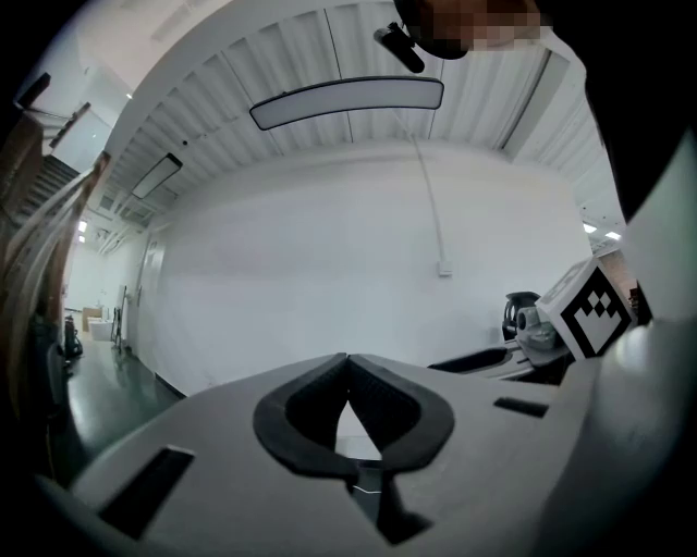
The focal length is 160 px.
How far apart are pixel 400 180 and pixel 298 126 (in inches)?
42.86

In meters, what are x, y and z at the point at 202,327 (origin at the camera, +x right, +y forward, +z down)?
(-1.328, 1.185, 0.477)

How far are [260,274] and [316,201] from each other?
71.9 cm

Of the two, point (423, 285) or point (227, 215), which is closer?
point (423, 285)

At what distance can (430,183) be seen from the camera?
112.4 centimetres

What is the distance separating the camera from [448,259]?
98.4 centimetres

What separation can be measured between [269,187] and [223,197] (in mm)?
666

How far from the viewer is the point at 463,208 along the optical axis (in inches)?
40.87

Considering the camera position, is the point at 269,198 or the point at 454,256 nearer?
the point at 454,256

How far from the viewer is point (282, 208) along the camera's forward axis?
1.285 metres

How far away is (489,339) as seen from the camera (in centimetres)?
82.5

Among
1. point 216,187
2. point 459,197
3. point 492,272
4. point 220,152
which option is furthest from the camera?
point 216,187

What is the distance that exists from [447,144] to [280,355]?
2330mm

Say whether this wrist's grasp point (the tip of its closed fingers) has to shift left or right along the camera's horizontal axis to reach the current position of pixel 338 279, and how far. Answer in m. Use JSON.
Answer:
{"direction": "left", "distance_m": 0.066}

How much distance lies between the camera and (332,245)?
3.688 feet

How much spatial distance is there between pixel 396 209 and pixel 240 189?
1.613 m

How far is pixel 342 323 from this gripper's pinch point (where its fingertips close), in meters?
0.921

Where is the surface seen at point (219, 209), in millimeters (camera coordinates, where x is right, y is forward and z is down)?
(-1398, 1469, -734)

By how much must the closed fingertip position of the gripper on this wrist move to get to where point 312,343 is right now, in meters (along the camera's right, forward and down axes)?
(-0.233, 0.890, 0.378)

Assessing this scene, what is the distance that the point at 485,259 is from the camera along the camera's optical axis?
0.936 meters

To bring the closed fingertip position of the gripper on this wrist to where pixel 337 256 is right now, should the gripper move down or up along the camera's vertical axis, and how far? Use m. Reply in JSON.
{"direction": "up", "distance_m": 0.188}

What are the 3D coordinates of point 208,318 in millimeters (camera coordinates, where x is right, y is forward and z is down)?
(-1233, 1191, 376)

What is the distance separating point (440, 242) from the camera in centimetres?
101.4

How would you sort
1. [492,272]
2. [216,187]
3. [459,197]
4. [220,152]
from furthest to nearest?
[216,187], [220,152], [459,197], [492,272]

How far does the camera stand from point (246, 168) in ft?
5.102

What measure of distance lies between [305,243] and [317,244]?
0.095 metres

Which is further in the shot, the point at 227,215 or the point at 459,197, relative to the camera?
the point at 227,215
